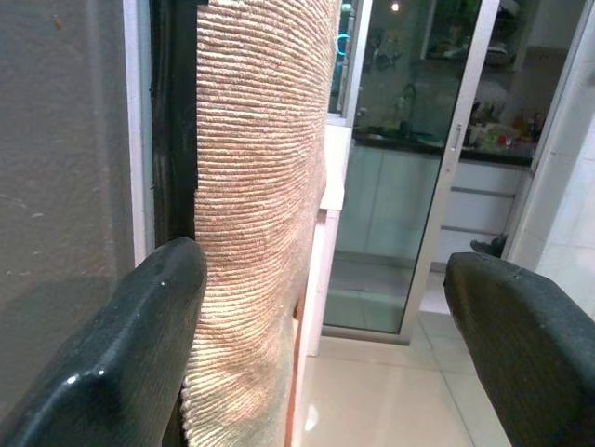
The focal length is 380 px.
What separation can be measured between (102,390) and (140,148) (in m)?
0.072

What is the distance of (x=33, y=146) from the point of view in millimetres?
99

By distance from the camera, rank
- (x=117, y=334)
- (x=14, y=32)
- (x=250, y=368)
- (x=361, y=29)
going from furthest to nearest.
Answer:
1. (x=361, y=29)
2. (x=250, y=368)
3. (x=14, y=32)
4. (x=117, y=334)

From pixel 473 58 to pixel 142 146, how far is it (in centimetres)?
122.7

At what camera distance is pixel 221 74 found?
0.330 feet

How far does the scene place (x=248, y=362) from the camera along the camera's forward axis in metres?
0.138

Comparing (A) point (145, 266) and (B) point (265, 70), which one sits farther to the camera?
(B) point (265, 70)

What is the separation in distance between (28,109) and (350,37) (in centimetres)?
108.6

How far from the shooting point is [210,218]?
0.378 feet

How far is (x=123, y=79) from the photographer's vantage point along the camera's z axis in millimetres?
101

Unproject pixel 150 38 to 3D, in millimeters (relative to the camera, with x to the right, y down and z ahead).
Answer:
(-39, -49, 97)

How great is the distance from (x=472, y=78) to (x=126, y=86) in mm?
1222

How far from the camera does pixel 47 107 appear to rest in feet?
0.320

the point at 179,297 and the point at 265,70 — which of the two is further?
the point at 265,70

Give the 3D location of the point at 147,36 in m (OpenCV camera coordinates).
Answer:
(-0.040, -0.049, 0.097)

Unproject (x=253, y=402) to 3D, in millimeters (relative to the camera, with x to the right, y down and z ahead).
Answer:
(-18, 65, 142)

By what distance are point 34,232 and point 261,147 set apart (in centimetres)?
6.9

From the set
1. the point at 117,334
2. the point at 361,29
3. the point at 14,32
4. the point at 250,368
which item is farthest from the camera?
the point at 361,29

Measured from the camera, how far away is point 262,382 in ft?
0.464

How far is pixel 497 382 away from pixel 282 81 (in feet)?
0.297

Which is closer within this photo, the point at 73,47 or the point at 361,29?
the point at 73,47

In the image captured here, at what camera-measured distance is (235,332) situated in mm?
132

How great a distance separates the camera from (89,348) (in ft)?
0.189
